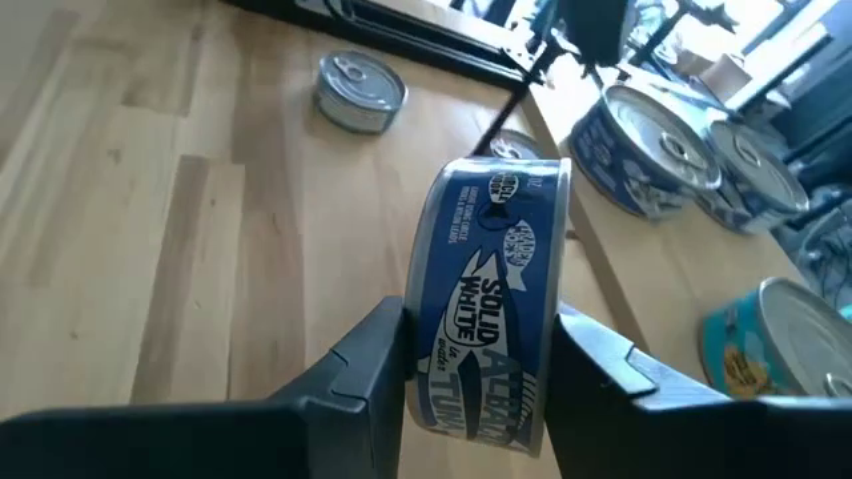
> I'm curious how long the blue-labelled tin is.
around 6.9 cm
